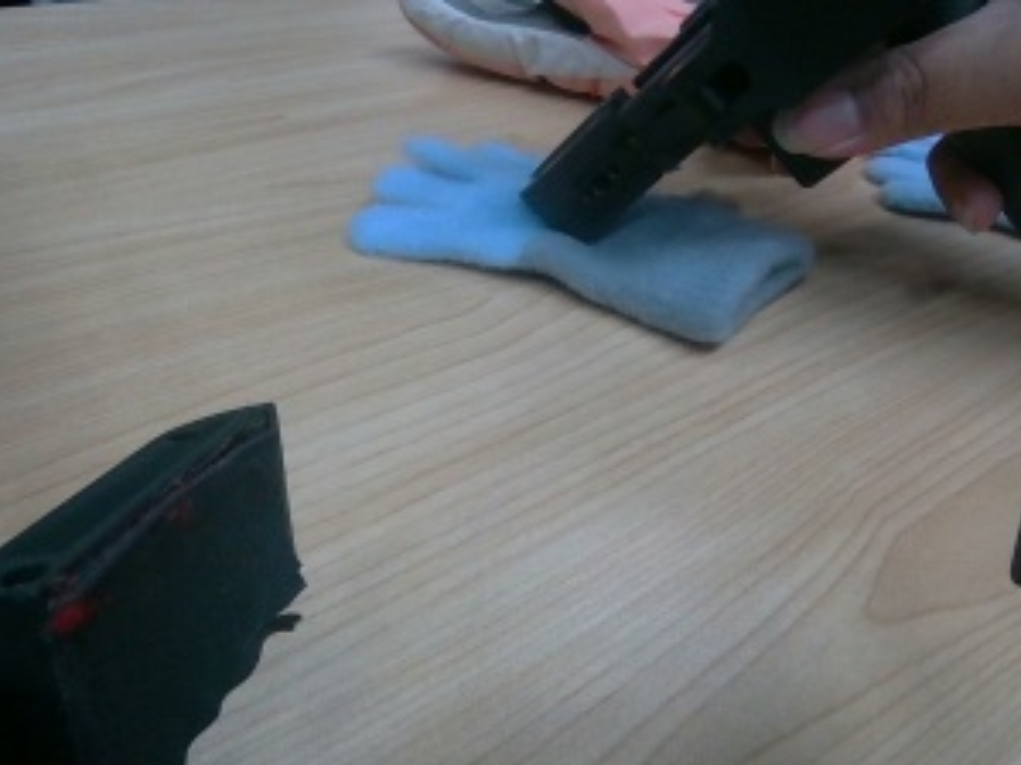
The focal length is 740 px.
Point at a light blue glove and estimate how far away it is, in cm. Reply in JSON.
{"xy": [691, 264], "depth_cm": 21.4}
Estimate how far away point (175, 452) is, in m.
0.071
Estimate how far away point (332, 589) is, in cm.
14.1
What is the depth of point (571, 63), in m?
0.313
